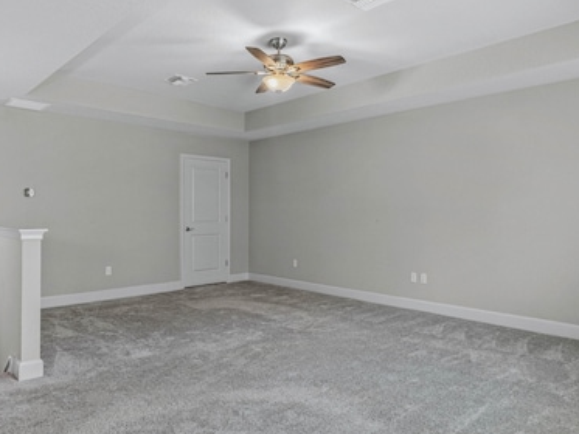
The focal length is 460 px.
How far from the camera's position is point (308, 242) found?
683cm

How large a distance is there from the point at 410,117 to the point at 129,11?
12.3 ft

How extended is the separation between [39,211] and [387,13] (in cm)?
453

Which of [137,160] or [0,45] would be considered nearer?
[0,45]

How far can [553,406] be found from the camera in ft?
9.38

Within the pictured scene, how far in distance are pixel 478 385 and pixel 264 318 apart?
7.93 feet

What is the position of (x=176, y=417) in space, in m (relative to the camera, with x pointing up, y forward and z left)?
(-1.15, 2.62, 0.65)

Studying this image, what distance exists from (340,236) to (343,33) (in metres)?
3.10

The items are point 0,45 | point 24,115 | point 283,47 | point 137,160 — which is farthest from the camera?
point 137,160

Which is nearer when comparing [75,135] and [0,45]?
[0,45]

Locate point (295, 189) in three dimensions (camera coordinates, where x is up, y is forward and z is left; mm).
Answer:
(411, 7010, -83)

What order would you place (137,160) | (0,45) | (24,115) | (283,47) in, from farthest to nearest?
1. (137,160)
2. (24,115)
3. (283,47)
4. (0,45)

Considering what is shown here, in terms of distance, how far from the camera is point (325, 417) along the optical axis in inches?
105

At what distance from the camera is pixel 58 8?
2.72m

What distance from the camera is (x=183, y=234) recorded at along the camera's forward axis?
688cm

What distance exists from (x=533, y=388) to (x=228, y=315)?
10.0 feet

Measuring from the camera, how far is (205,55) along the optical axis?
4.36 meters

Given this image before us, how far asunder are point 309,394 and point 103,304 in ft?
12.0

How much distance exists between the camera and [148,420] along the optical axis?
8.43 ft

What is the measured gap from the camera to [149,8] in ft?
10.7

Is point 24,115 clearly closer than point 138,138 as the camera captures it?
Yes

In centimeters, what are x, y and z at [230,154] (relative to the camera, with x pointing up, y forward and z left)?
(102, 749, 97)

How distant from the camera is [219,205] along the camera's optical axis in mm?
7376
